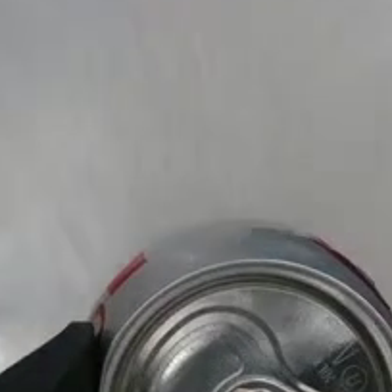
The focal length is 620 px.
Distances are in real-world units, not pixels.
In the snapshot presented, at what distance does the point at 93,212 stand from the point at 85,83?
0.165 feet

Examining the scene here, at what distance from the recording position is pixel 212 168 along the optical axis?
24.5 centimetres

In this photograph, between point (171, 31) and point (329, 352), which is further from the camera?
point (171, 31)

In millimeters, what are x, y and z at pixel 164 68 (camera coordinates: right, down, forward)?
(-12, -50, 249)

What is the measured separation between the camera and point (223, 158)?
0.246 meters

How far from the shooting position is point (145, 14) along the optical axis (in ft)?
0.825

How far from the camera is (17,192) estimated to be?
9.36 inches

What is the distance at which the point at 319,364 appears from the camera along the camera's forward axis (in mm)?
96

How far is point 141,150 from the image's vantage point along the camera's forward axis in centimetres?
24.4

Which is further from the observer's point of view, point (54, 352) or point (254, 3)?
point (254, 3)

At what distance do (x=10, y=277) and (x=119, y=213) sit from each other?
0.048 meters

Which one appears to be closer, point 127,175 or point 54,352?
point 54,352

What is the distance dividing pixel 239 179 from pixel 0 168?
0.091 m

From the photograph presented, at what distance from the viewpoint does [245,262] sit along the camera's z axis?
0.323ft

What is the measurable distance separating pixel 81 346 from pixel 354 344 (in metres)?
0.043

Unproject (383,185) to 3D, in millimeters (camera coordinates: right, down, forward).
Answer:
(75, -4, 249)

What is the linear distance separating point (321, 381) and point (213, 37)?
0.181 meters

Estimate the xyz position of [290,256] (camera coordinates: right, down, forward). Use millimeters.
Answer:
(15, 10, 100)

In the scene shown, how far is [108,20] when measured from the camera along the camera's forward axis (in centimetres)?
25.0

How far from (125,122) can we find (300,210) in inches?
3.01

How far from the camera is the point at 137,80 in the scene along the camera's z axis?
0.812ft
